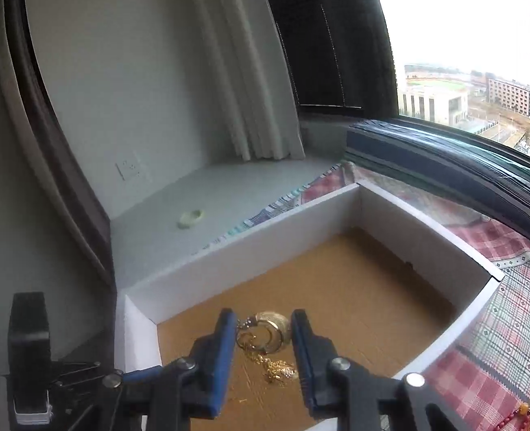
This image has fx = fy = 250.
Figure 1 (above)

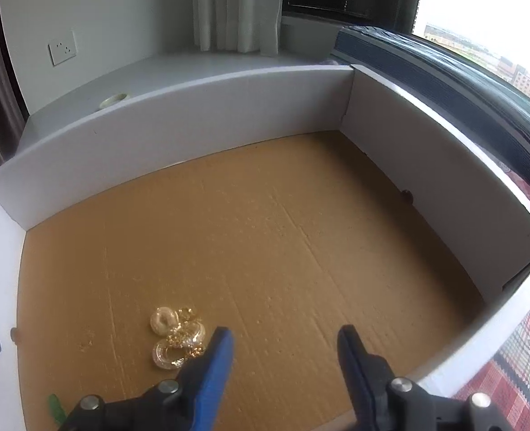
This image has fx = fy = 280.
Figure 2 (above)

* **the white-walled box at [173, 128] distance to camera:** 28.4cm
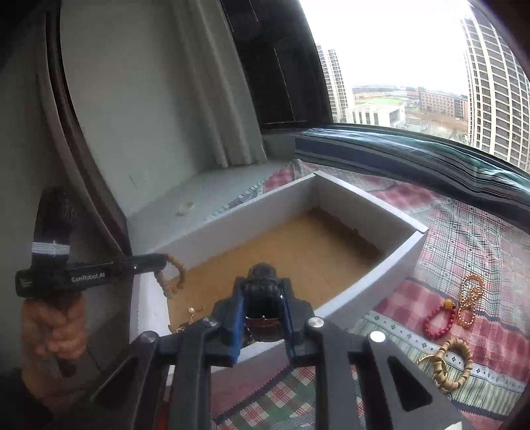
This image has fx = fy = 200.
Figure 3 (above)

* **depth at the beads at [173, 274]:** 44.5cm
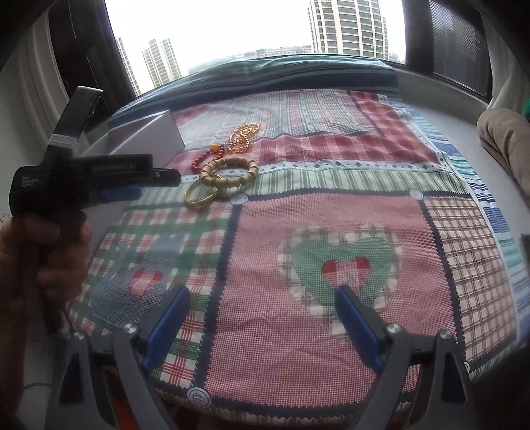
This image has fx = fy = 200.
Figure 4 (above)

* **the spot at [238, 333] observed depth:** 15.5cm
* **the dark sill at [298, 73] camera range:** 49.6cm
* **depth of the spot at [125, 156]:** 11.9cm
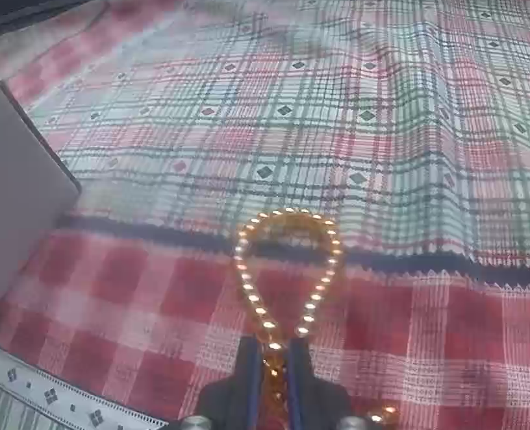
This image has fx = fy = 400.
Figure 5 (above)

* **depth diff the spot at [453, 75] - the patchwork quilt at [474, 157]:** 3.9cm
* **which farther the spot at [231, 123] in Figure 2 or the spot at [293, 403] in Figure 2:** the spot at [231, 123] in Figure 2
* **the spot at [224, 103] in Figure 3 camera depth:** 78.0cm
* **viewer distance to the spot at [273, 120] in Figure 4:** 41.0cm
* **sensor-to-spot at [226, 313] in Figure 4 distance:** 16.8cm
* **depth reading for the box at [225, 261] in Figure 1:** 39.4cm
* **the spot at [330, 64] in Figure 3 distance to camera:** 58.4cm
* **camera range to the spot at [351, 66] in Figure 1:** 70.0cm
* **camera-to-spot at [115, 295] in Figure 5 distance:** 19.5cm
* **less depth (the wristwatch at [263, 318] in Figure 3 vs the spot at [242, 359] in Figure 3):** the wristwatch at [263, 318] in Figure 3
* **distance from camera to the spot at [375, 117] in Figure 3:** 59.2cm
